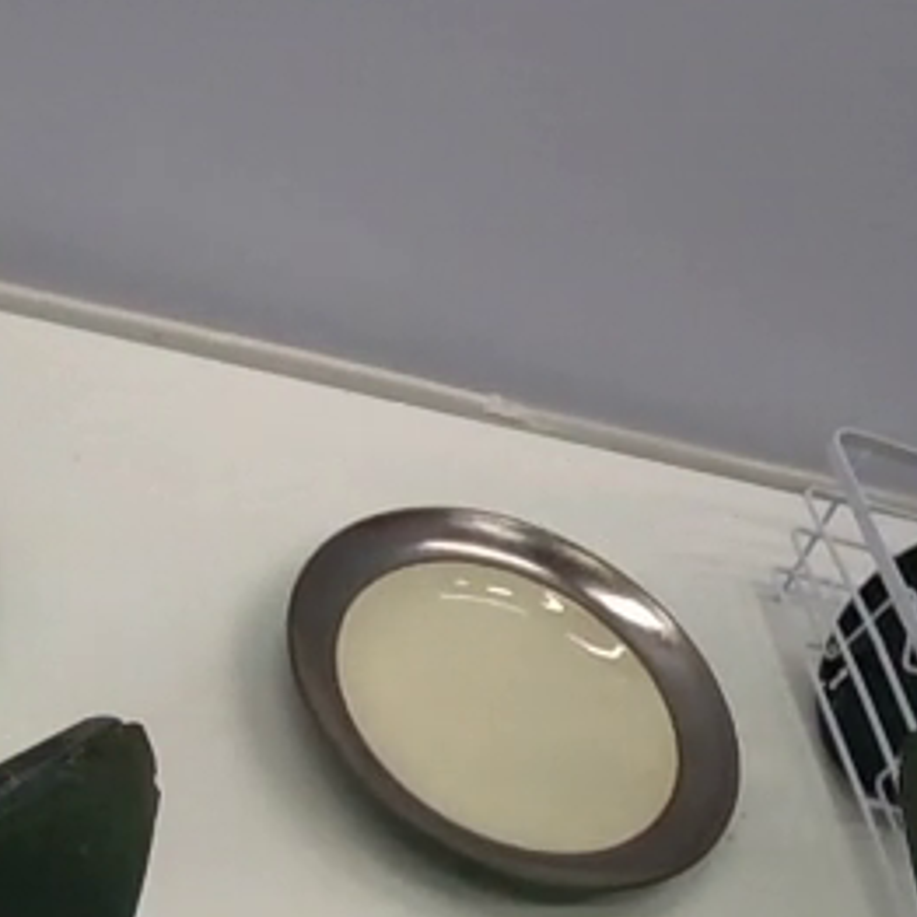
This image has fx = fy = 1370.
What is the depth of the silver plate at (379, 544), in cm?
62.0
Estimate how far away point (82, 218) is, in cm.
70.1
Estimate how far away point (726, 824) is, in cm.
62.1
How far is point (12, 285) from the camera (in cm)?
71.1
